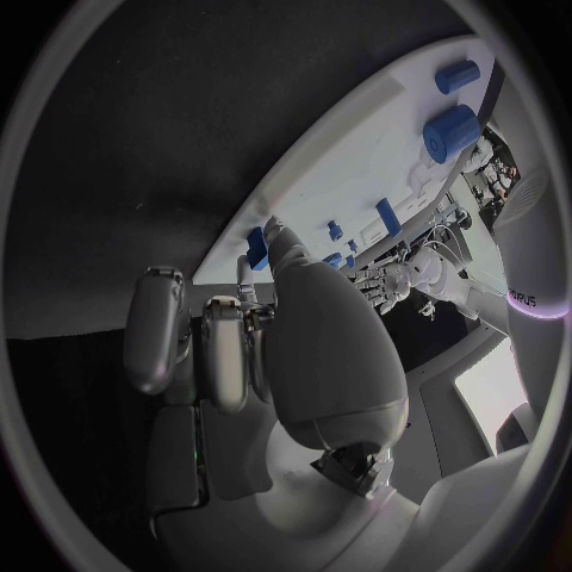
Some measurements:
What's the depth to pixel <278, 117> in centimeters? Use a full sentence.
Along the camera's viewing axis, pixel <278, 117> is 7.0 centimeters out.
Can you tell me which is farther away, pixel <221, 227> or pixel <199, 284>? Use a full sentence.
Checking pixel <221, 227> against pixel <199, 284>, the farther from the camera turns out to be pixel <199, 284>.
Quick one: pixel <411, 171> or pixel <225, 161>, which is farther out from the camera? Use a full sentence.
Between pixel <225, 161> and pixel <411, 171>, the one lying at greater depth is pixel <411, 171>.
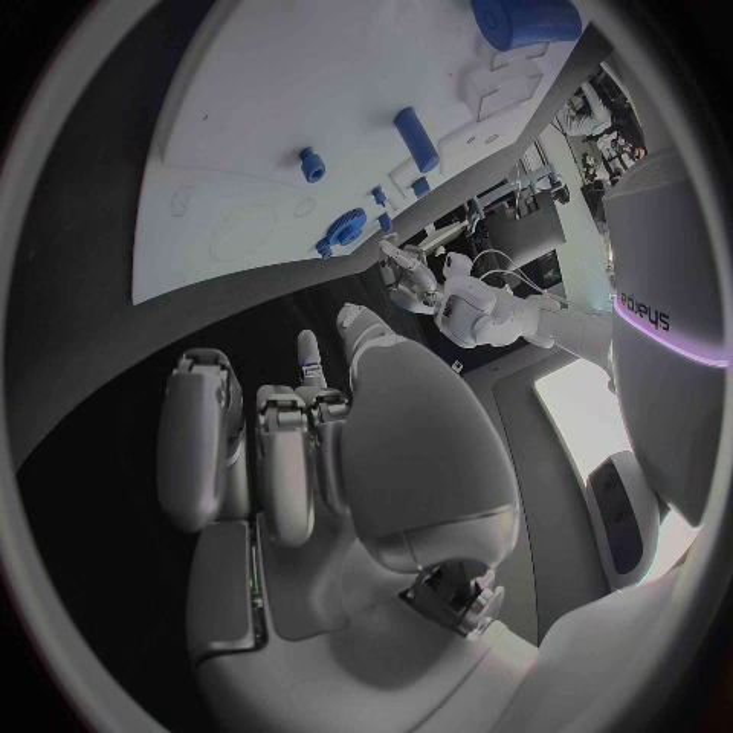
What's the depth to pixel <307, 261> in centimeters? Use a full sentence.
Along the camera's viewing axis, pixel <307, 261> is 32.6 centimeters out.
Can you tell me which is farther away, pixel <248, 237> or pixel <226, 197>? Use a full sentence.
Checking pixel <248, 237> against pixel <226, 197>, the farther from the camera turns out to be pixel <248, 237>.
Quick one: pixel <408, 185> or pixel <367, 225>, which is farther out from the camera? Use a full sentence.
Between pixel <367, 225> and pixel <408, 185>, the one lying at greater depth is pixel <367, 225>.
